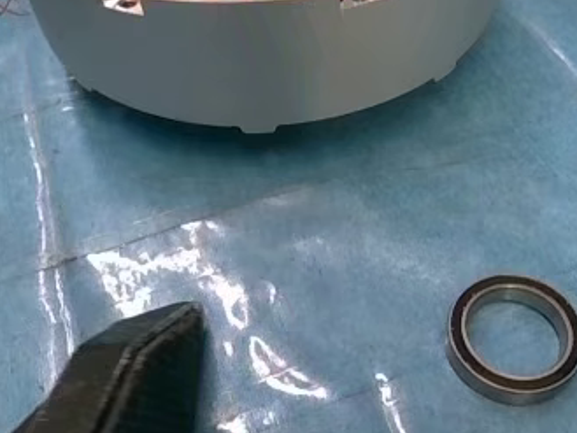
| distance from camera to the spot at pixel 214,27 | 10.6 centimetres |
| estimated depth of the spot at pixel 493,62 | 14.2 centimetres |
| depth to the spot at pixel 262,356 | 10.5 centimetres |
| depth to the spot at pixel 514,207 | 11.8 centimetres |
